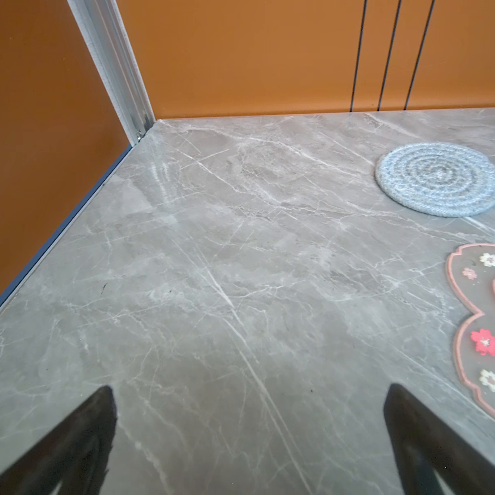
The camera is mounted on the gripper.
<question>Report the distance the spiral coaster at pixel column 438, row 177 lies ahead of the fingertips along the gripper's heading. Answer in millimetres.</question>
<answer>Approximately 189 mm.</answer>
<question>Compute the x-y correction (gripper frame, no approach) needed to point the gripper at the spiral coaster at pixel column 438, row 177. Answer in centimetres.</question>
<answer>The gripper should go 17.6 cm right and 2.4 cm up.</answer>
